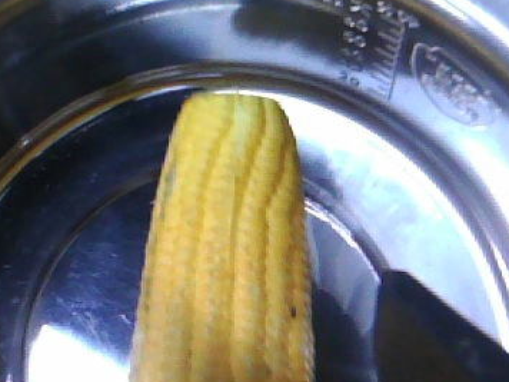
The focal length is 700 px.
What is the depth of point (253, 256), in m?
0.180
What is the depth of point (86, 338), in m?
0.231
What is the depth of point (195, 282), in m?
0.176
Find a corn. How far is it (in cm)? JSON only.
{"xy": [223, 308], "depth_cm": 17.2}
